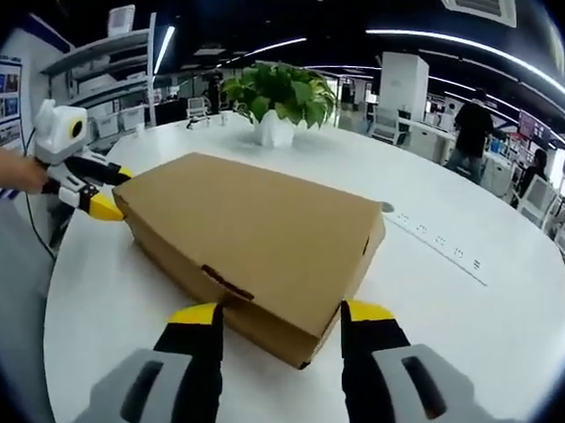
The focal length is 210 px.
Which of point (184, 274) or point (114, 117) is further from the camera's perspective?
point (114, 117)

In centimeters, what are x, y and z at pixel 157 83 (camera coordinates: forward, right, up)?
(469.5, -386.4, 401.3)

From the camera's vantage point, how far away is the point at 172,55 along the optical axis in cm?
436.1

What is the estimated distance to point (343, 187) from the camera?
429 mm

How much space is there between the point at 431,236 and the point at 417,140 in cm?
281.6

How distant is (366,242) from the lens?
0.464ft

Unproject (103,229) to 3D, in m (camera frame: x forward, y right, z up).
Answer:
(0.276, -0.329, -0.032)

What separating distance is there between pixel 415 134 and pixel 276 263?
10.181 feet

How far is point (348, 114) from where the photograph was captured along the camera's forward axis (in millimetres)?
4910

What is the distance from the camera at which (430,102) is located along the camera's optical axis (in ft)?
13.965

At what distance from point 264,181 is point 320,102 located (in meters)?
0.478

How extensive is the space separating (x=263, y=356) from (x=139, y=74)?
3728mm

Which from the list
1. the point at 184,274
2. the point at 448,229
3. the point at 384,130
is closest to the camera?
the point at 184,274

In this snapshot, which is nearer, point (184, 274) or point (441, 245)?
point (184, 274)

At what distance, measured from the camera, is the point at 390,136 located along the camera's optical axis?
2.687 m

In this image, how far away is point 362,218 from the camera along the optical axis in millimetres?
163

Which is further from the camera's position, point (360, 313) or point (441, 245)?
point (441, 245)

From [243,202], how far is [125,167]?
64.1 centimetres

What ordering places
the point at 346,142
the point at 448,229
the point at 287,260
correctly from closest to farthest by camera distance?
the point at 287,260
the point at 448,229
the point at 346,142

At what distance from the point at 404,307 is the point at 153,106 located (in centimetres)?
232.0

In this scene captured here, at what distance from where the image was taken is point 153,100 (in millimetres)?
1566

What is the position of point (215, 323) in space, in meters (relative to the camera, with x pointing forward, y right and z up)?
(0.083, -0.031, -0.053)

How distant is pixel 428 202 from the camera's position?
39.3 centimetres
